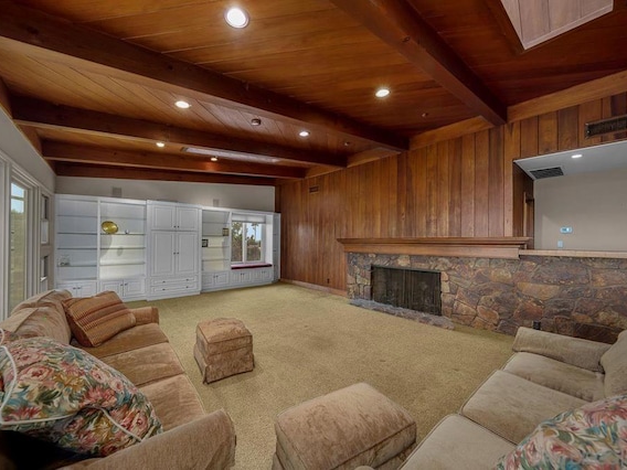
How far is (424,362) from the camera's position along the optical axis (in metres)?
2.76

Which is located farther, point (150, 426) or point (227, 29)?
point (227, 29)

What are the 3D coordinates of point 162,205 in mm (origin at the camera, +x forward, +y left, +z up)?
(5585, 3025, 588)

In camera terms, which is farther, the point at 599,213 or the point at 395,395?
the point at 599,213

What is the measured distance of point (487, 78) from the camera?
2.84 meters

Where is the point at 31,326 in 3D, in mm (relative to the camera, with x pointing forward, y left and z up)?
(1508, 1534, -495)

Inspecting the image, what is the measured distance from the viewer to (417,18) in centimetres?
198

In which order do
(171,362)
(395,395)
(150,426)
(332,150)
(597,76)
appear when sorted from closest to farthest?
(150,426)
(171,362)
(395,395)
(597,76)
(332,150)

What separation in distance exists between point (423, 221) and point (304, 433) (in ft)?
12.6

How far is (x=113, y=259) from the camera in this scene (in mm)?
5446

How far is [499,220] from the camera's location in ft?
11.9

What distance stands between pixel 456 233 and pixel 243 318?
11.0 ft

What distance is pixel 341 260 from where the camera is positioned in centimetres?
590

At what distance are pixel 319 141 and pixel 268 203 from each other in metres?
3.19

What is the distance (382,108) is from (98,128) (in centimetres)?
349

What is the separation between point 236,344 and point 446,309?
310 cm

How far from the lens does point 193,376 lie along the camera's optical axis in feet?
8.03

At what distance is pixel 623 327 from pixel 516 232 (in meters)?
1.33

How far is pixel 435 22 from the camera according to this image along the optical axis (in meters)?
2.04

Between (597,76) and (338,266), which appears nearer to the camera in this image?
(597,76)

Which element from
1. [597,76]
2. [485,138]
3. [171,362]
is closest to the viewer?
[171,362]

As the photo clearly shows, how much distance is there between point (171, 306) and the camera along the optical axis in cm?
486

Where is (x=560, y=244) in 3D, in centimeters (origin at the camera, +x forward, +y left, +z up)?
(414, -363, -14)
